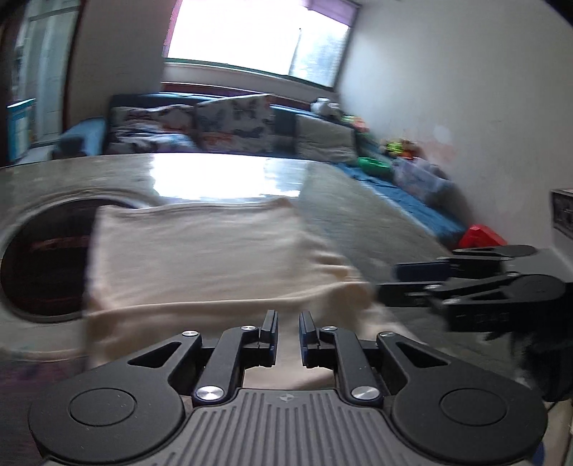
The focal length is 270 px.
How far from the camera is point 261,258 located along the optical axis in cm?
29.3

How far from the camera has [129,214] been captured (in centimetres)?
30.5

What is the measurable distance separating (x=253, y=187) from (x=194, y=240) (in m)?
0.222

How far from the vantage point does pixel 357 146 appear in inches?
97.41

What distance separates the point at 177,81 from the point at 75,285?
8.769 feet

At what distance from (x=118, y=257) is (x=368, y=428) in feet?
0.901

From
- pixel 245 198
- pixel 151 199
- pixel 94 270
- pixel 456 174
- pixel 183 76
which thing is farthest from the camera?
pixel 183 76

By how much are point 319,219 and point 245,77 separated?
2661 millimetres

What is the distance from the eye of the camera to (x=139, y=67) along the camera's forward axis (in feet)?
4.625

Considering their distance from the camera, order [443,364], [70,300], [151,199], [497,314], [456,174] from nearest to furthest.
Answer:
[443,364], [497,314], [70,300], [151,199], [456,174]

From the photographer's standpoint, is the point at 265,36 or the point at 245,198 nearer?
the point at 245,198

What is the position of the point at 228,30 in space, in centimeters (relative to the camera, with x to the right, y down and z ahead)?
(-63.4, -232.6, 202.6)

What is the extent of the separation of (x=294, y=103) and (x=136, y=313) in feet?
9.169

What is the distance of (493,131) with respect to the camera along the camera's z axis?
143.9 cm

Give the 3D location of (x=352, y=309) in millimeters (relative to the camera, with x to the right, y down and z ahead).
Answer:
(59, 53, 239)

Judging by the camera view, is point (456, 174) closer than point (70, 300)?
No

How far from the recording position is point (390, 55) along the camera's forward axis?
6.917 ft

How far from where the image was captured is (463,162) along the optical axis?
1.737 m

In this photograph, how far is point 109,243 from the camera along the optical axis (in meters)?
0.250

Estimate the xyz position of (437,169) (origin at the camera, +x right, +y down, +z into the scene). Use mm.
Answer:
(1182, -660, 1823)

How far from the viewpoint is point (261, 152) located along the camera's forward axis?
197.8 cm

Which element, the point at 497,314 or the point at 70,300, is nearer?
the point at 497,314

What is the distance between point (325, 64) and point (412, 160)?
69.75 inches
